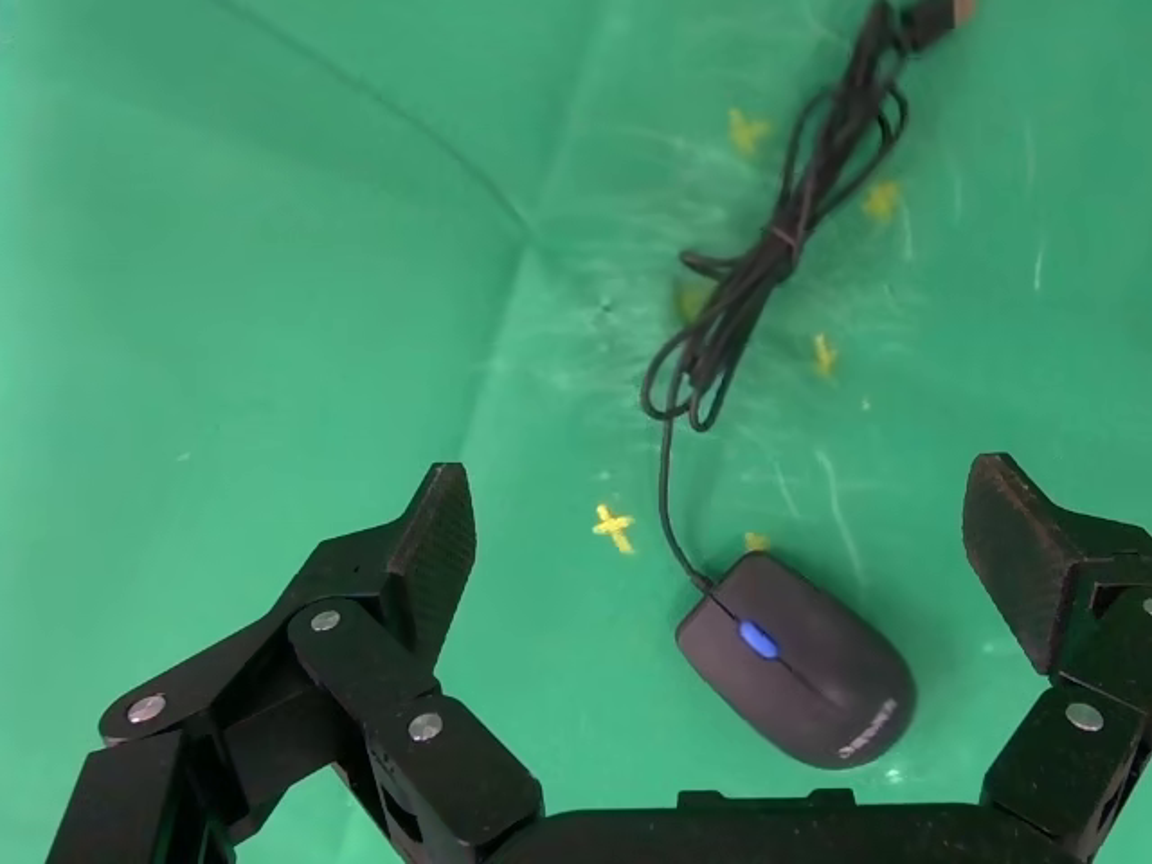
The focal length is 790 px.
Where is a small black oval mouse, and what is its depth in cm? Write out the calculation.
Position in the image: (794, 661)
Edges: (753, 727), (847, 608)
Apparent size = sqrt((847 - 753)^2 + (727 - 608)^2) = 152 px
Physical size ≈ 6.0 cm
Depth = focal length * physical size / apparent size = 790 * 6.0 / 152 = 31.2 cm
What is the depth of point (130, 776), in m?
0.077
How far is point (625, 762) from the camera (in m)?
0.320
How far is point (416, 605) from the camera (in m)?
0.116
